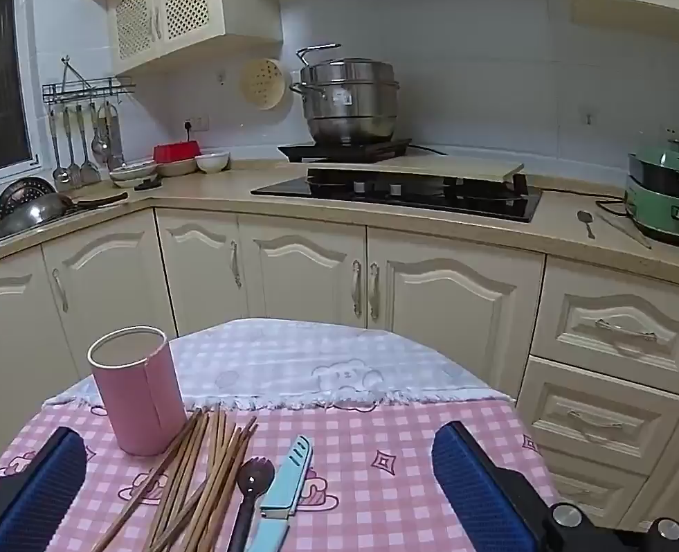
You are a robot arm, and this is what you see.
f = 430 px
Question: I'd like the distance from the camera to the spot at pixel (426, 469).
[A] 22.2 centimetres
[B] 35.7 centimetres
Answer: B

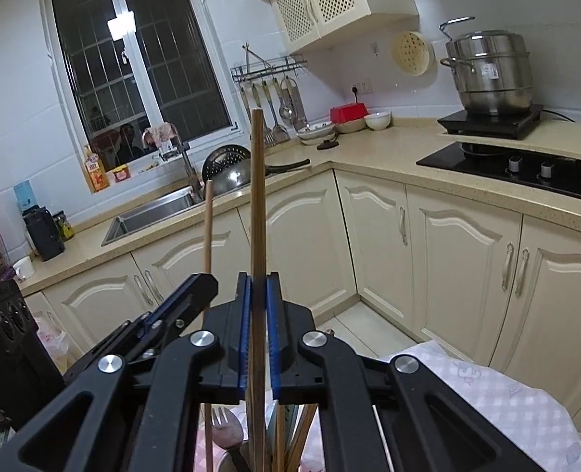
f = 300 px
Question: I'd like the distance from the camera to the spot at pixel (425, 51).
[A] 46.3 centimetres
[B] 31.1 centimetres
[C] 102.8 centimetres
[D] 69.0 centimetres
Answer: C

